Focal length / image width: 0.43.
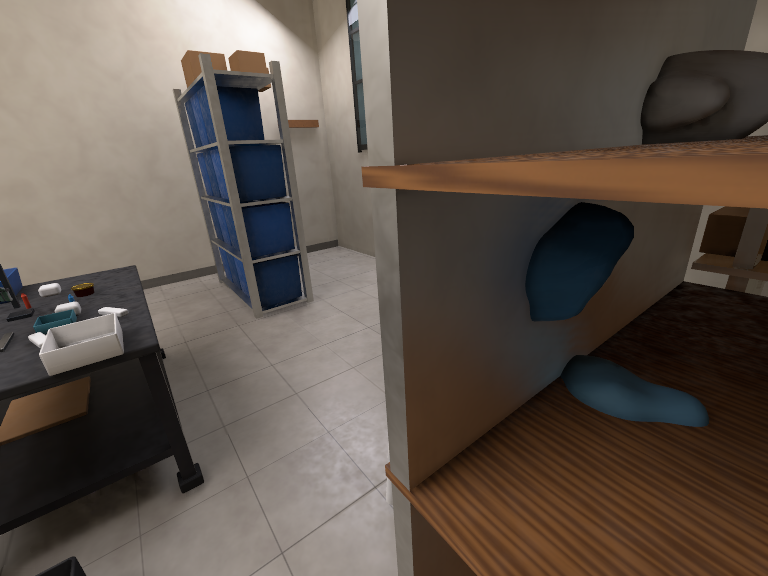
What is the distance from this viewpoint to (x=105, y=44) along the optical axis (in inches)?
147.43

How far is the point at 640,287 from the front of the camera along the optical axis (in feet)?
4.01

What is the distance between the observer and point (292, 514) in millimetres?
1508

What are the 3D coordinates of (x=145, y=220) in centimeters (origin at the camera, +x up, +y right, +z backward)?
(84.8, -299.6, -434.8)

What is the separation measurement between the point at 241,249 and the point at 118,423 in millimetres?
1789

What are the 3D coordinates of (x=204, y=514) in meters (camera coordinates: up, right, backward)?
(-1.003, -0.795, -1.533)

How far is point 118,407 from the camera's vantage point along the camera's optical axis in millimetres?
1858

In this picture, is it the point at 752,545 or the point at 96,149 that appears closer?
the point at 752,545

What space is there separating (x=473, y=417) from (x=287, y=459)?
4.551 ft

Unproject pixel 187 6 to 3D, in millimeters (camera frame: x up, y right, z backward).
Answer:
(3315, -2314, -4075)

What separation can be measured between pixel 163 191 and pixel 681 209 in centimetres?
506.7

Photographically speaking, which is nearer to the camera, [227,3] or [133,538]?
[133,538]

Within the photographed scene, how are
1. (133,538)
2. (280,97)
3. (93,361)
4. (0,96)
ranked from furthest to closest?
1. (0,96)
2. (280,97)
3. (133,538)
4. (93,361)

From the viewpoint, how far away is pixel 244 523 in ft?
4.87

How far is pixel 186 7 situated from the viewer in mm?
4072

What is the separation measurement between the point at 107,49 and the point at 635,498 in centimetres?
554.0

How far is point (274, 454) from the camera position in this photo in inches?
71.85

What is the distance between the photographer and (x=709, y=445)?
0.73 metres

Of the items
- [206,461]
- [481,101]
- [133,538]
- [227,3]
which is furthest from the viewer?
[227,3]

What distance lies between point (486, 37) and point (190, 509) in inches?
78.87

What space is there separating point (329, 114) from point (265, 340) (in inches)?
151.38

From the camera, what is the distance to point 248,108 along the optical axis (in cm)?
331.2
